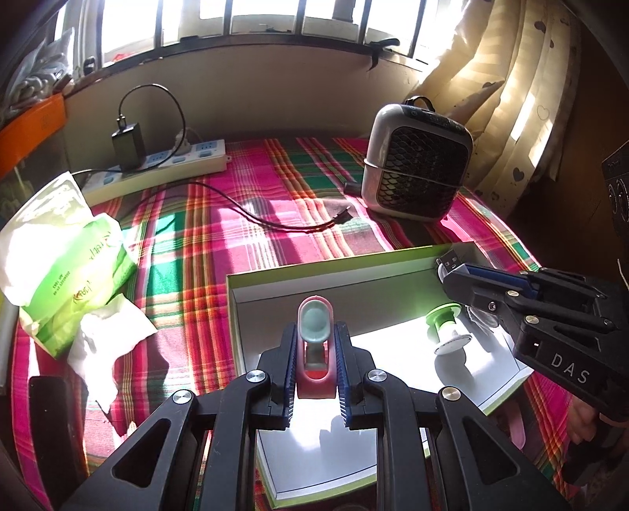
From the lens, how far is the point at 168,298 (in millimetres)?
177

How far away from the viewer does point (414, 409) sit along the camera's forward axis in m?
0.060

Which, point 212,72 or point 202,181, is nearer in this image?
point 202,181

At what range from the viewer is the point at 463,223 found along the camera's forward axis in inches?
12.10

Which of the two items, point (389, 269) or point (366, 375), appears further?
point (389, 269)

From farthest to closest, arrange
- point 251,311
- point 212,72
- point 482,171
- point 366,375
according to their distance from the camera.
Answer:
point 482,171 → point 212,72 → point 251,311 → point 366,375

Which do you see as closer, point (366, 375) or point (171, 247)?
point (366, 375)

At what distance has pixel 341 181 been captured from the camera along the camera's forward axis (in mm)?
328

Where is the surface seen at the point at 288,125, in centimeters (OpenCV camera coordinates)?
(-5.4, -30.4, 45.6)

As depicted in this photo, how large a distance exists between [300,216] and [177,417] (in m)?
0.235

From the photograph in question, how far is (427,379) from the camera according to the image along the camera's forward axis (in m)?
0.156

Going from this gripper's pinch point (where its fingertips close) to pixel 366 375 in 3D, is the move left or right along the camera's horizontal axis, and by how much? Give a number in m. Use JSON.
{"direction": "right", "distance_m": 0.019}

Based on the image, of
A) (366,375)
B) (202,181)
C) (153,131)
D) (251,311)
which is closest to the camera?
(366,375)

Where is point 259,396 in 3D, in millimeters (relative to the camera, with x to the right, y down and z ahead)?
(-18, 43, 72)

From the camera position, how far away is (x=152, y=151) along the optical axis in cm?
38.3

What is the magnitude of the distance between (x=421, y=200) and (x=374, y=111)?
0.368 meters

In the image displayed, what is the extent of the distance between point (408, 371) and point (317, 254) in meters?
0.131

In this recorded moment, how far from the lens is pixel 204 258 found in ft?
0.686

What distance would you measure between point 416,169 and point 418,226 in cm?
7.6

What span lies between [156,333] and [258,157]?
309 millimetres

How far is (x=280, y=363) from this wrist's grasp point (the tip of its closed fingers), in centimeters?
4.4

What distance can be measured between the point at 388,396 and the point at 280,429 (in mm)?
37

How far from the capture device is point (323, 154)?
388 mm

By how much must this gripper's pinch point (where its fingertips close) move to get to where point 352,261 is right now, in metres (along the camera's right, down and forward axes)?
(0.030, -0.039, 0.053)

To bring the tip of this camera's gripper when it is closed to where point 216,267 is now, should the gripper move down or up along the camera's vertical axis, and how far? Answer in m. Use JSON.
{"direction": "up", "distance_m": 0.035}

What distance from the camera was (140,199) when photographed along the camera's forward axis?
10.45 inches

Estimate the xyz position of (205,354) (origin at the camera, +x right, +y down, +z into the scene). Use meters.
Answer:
(-0.079, 0.063, 0.155)
